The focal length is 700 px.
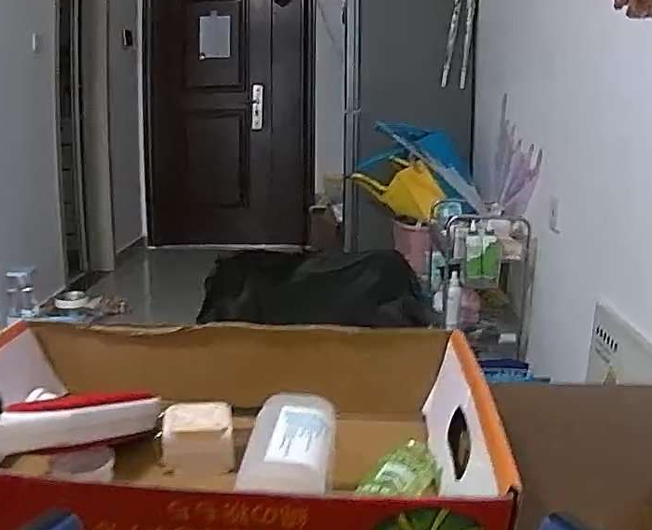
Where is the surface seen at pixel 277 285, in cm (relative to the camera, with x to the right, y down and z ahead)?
(-10.7, 4.5, 154.9)

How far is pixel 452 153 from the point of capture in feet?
8.179

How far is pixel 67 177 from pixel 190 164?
1.216 metres

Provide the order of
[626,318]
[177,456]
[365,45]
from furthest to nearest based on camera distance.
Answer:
[365,45] → [626,318] → [177,456]

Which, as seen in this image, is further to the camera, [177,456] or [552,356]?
[552,356]

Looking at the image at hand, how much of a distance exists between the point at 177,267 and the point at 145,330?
3783mm

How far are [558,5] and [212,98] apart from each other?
323.9cm

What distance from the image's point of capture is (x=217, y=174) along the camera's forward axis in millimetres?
4723

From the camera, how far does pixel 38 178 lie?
312.0 cm

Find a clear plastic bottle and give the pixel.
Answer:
[287,440]

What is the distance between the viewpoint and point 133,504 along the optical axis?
0.274 metres

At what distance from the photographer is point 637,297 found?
124.2 centimetres

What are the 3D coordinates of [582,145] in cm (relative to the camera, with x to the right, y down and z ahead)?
(61.5, -30.0, 158.7)

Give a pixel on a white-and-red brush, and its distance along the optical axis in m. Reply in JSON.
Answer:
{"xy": [21, 431], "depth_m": 0.330}

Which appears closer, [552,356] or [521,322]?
[552,356]

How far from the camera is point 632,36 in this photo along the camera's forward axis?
4.112 feet

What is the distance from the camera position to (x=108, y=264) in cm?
396.1

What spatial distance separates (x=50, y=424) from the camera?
1.159 feet

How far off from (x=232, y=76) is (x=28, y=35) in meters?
1.858
